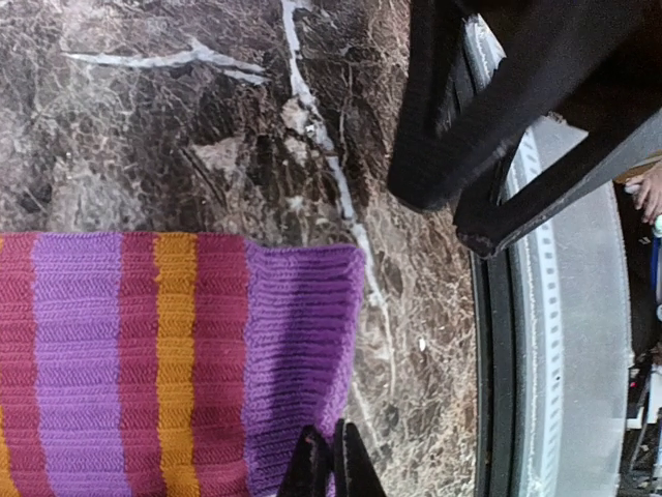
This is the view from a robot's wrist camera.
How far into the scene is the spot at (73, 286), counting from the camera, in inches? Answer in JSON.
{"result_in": 2.9}
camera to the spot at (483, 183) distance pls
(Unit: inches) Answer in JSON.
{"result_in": 3.9}
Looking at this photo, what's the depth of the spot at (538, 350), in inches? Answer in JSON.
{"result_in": 7.7}
